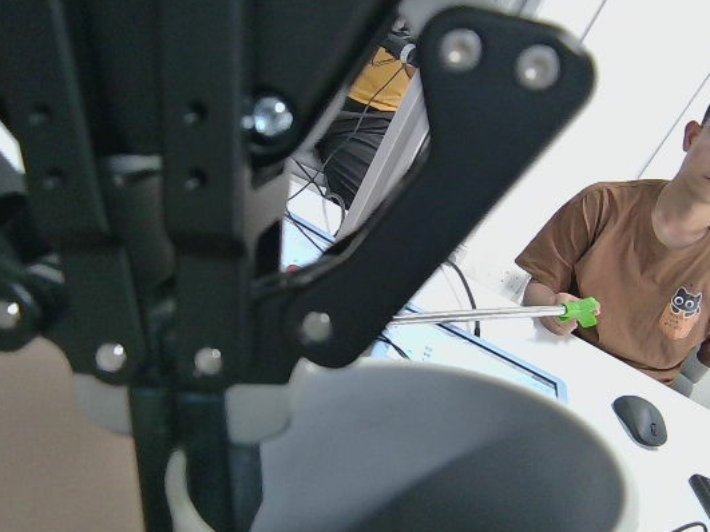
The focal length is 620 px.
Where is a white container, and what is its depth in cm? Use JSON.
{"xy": [425, 479], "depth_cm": 15.8}
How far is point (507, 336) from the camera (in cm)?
111.2
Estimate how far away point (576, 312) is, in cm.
112.4
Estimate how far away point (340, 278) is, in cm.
9.8
